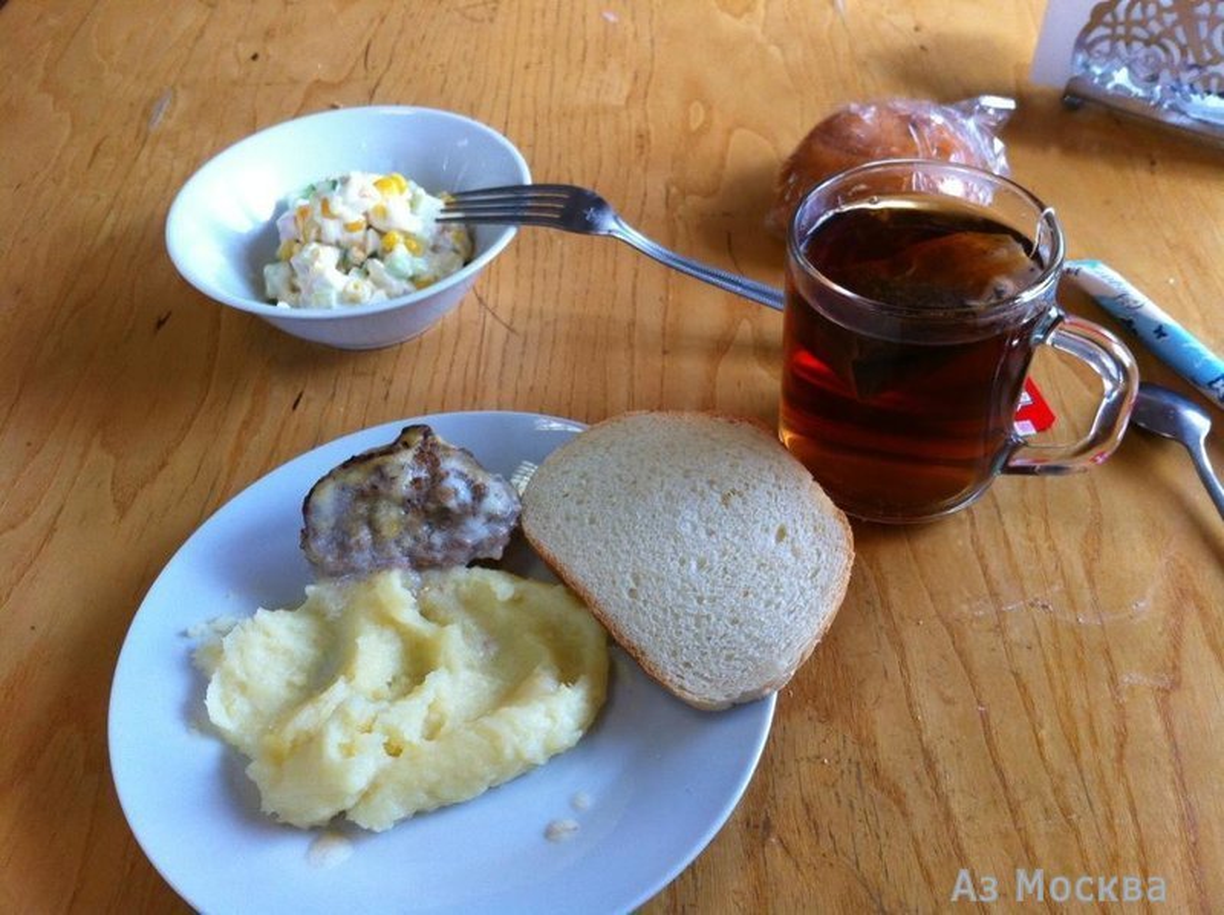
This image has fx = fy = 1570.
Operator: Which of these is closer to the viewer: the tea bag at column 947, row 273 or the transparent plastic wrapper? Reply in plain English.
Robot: For the tea bag at column 947, row 273 versus the transparent plastic wrapper, closer to the camera is the tea bag.
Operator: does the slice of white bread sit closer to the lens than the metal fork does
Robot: Yes.
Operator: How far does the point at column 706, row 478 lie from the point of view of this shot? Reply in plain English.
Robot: Seen from the camera, the point at column 706, row 478 lies at a depth of 46.0 centimeters.
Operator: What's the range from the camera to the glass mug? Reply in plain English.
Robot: Seen from the camera, the glass mug lies at a depth of 42.6 centimeters.
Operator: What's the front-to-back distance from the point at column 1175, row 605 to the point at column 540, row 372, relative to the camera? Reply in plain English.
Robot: The camera's distance to the point at column 540, row 372 is greater than its distance to the point at column 1175, row 605 by 7.7 centimeters.
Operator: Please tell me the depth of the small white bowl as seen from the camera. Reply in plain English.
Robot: From the viewpoint of this photo, the small white bowl is 57.2 centimeters away.
